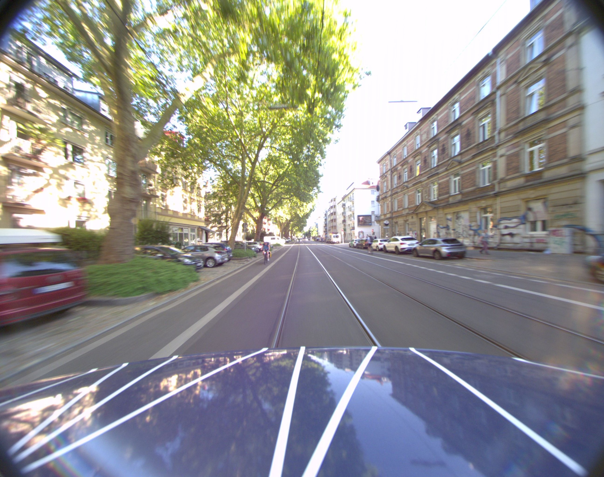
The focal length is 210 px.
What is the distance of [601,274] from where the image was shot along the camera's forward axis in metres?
6.32

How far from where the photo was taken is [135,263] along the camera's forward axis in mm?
7475

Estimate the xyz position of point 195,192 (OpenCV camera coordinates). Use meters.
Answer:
(-17.73, -7.94, 34.78)

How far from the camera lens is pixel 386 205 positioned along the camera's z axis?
36740mm

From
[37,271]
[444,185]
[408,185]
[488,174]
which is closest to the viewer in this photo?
[37,271]

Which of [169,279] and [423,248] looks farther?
[423,248]

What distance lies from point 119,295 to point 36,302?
1.99 metres

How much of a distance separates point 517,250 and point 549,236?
2376mm

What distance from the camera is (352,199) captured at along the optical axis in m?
59.9

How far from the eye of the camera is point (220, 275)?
11.2 metres

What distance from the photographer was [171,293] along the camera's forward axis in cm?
693

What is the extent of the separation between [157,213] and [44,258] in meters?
24.3

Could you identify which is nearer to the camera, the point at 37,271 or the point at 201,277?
the point at 37,271

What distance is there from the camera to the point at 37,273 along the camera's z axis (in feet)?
15.7

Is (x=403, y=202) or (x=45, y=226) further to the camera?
(x=403, y=202)

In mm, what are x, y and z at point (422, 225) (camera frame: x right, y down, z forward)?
(15117, -1976, 26850)

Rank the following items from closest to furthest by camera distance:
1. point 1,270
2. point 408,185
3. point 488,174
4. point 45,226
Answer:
point 1,270 → point 45,226 → point 488,174 → point 408,185

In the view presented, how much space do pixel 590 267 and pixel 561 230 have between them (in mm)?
7721

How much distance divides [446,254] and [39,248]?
16916 mm

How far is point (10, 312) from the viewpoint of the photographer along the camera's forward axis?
371cm

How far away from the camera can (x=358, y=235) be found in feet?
182

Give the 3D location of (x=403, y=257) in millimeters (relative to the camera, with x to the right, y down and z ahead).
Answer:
(8158, 1391, 17190)

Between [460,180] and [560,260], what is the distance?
41.3 feet
